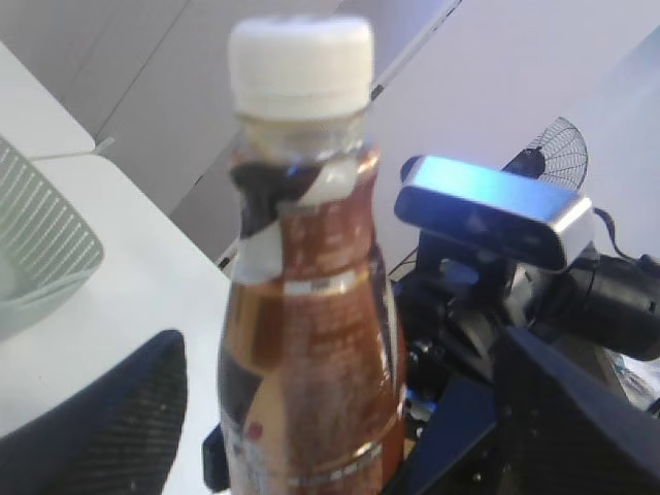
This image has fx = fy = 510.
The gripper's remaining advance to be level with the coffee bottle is 0.8 cm.
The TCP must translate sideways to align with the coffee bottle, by 0.7 cm left.
